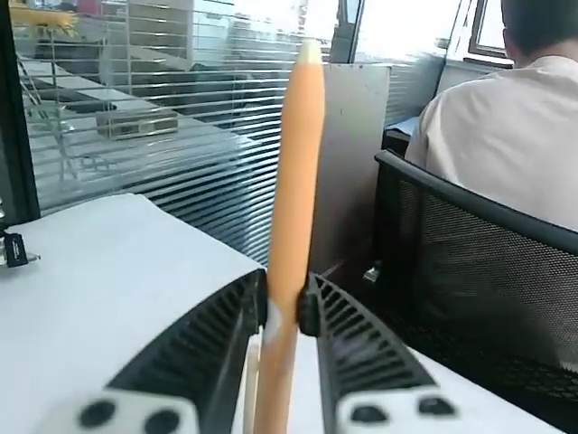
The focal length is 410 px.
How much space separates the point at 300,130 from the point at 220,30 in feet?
2.46

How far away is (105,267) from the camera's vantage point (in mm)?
528

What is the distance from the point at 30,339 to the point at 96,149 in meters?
0.35

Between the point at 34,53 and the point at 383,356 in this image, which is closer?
the point at 383,356

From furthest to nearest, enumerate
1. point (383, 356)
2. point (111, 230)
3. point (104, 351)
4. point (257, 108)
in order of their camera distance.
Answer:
point (257, 108)
point (111, 230)
point (104, 351)
point (383, 356)

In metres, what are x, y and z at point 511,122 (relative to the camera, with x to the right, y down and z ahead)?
(0.343, -0.154, 0.663)

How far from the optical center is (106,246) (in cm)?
56.5

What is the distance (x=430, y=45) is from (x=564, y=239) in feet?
4.11

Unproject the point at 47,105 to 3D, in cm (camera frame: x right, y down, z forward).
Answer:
(-36.1, -16.0, 58.3)

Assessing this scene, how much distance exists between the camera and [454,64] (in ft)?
6.07

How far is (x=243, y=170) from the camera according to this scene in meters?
0.95

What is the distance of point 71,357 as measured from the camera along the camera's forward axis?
40.1 cm

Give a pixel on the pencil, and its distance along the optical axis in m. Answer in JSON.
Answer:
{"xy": [298, 181], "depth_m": 0.124}

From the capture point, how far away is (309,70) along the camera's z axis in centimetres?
12.2

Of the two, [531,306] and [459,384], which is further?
[531,306]

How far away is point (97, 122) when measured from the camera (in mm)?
652

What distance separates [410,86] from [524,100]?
3.087ft

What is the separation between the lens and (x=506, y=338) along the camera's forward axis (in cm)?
67.8
